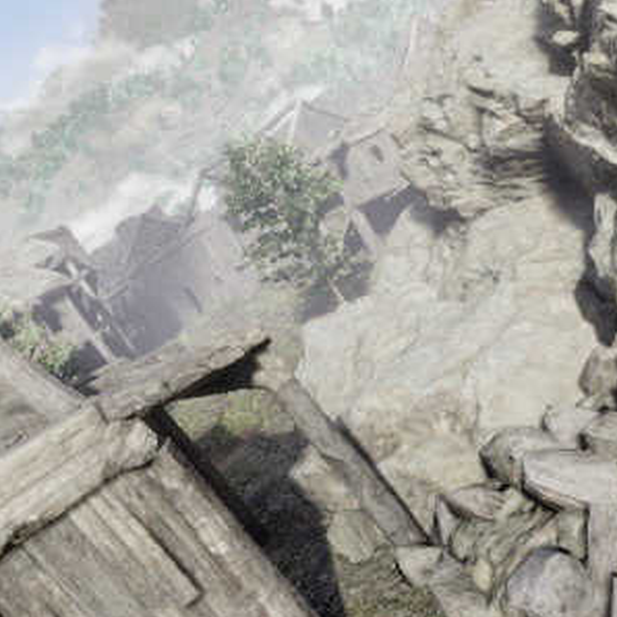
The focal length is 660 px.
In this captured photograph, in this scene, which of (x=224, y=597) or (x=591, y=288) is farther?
(x=591, y=288)

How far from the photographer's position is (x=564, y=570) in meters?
6.90

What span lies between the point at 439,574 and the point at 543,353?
414 cm

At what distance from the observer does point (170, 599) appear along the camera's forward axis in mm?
7728

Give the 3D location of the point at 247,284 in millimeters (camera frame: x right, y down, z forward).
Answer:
(-3857, -1657, 43535)

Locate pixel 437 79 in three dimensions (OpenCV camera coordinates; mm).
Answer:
(2977, -5229, 14702)

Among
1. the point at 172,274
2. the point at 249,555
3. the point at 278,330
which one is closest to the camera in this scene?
the point at 249,555

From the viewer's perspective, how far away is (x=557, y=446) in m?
8.65

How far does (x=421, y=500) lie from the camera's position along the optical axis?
34.8 feet

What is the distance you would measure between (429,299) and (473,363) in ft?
16.5

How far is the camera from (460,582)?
8.35 metres

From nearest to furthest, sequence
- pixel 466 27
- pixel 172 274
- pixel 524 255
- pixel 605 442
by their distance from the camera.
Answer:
pixel 605 442
pixel 524 255
pixel 466 27
pixel 172 274

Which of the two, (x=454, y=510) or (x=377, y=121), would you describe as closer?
(x=454, y=510)

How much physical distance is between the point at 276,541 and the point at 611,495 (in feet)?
25.3

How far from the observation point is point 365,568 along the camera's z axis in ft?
35.4

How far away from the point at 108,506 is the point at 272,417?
513 inches

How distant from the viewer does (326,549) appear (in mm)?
12084

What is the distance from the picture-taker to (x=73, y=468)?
7.36 m

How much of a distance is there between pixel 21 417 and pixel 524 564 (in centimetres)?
682

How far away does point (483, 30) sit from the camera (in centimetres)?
1340

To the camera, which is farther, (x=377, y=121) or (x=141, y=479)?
(x=377, y=121)

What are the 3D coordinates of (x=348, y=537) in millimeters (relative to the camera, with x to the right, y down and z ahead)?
(703, 3749, 11099)

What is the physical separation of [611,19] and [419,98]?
726 centimetres
